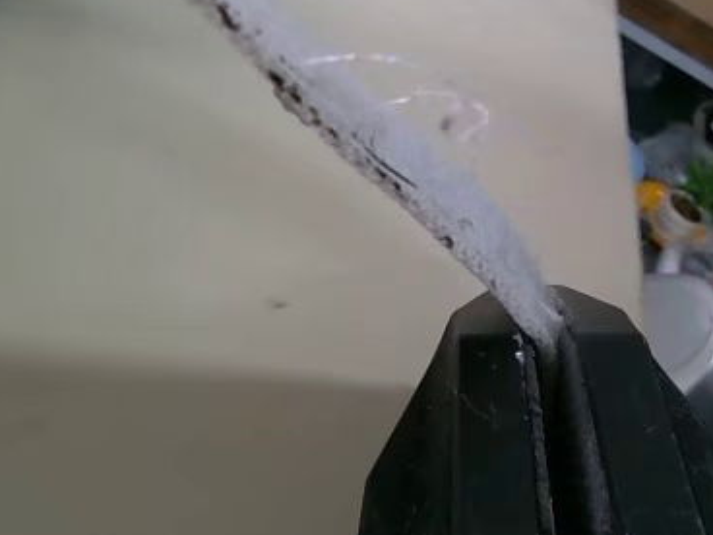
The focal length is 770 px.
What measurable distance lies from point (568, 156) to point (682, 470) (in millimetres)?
112

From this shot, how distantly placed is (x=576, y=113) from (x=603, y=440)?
12.7 cm

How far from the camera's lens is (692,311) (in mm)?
331

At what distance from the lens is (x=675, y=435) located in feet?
0.216

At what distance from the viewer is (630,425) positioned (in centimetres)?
6.6

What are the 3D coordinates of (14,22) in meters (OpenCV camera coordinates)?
(-0.055, -0.040, 0.129)

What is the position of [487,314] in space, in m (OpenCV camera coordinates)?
(0.015, 0.005, 0.084)

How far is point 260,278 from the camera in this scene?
116mm

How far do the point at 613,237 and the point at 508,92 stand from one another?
4.4 centimetres

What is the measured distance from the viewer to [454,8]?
18.7 cm

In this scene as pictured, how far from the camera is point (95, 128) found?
123 millimetres

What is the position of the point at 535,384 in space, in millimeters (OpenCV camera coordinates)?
(18, 12, 74)

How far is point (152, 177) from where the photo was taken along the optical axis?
0.397 ft

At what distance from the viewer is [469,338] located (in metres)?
0.079

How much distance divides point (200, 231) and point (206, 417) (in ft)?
0.100

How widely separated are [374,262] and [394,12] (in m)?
0.077

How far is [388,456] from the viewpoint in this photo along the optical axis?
7.3 centimetres
